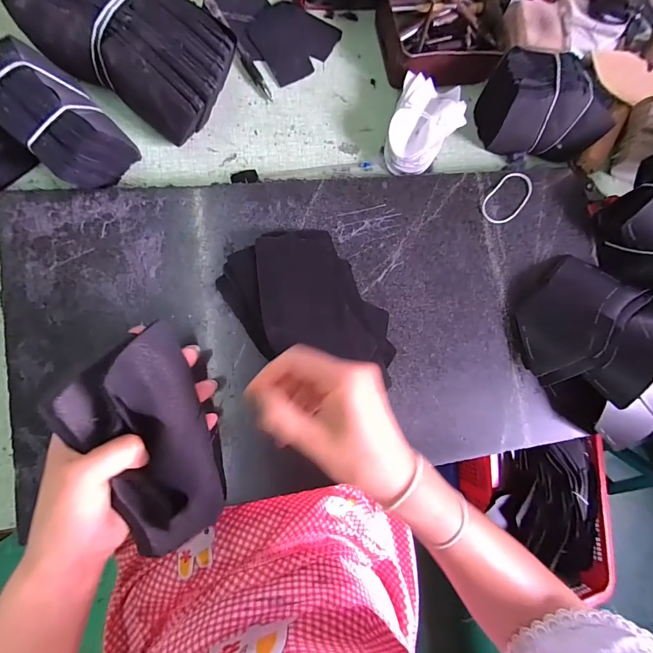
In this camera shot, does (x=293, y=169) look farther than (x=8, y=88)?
Yes

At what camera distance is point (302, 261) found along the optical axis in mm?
333

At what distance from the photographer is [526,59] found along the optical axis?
1.242ft

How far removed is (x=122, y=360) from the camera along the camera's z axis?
0.761 feet

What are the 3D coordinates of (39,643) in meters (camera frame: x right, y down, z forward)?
(-0.167, 0.185, 0.213)

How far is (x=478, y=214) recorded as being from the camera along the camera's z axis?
39.8 centimetres

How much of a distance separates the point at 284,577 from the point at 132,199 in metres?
0.387

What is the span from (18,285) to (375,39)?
45.7 cm

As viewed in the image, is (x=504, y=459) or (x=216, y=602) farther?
(x=504, y=459)

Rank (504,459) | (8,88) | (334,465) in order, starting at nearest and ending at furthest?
1. (334,465)
2. (8,88)
3. (504,459)

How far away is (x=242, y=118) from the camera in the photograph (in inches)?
15.30

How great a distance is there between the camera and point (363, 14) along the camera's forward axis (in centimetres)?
43.1

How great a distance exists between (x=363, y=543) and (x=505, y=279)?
0.346m

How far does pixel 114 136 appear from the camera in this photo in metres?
0.311

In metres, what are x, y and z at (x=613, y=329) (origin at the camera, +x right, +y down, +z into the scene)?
(0.280, 0.003, 0.356)

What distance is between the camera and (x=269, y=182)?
1.180 ft

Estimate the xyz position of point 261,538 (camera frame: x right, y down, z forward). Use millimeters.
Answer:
(-67, 220, 377)

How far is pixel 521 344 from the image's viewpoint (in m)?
0.383

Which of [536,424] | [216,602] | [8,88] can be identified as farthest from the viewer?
[536,424]

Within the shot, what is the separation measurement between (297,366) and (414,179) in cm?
25.3

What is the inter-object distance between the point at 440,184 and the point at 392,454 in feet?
0.948

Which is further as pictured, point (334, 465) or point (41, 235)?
point (41, 235)

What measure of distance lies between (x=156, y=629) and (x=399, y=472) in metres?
0.321
